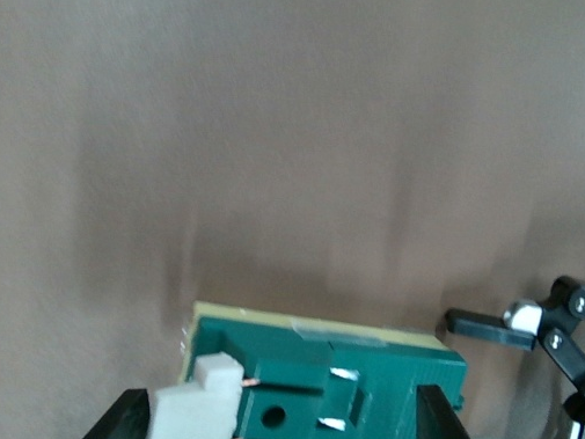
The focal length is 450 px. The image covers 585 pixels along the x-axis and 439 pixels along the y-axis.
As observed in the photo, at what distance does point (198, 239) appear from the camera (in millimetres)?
185

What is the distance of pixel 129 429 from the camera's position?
5.19 inches

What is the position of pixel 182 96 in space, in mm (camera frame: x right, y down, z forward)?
(-42, -47, 175)

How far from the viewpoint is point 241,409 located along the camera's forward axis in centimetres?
15.1

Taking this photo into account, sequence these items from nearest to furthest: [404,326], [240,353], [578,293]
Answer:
1. [240,353]
2. [578,293]
3. [404,326]

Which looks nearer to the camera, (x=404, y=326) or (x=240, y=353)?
(x=240, y=353)

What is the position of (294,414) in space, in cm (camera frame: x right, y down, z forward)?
(0.1, 6.9, 15.6)

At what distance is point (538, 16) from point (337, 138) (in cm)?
11.5

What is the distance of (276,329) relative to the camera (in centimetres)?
17.7

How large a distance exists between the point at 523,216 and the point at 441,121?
0.223 ft

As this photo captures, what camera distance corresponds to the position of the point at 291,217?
0.631 feet

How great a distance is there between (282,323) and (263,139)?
0.250ft

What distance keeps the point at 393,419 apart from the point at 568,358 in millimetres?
81

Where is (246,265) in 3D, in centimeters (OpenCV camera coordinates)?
(-1.9, 2.0, 19.1)

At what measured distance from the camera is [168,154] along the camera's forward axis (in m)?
0.177

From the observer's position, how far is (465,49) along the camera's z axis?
200 millimetres

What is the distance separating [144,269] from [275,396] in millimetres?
73

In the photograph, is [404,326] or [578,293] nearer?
[578,293]

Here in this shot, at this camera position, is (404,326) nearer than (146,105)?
No

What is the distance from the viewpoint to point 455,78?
0.661 feet

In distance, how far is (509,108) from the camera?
0.211 m

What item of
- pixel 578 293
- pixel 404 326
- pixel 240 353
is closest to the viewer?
pixel 240 353

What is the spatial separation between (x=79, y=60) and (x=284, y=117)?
7.7 centimetres
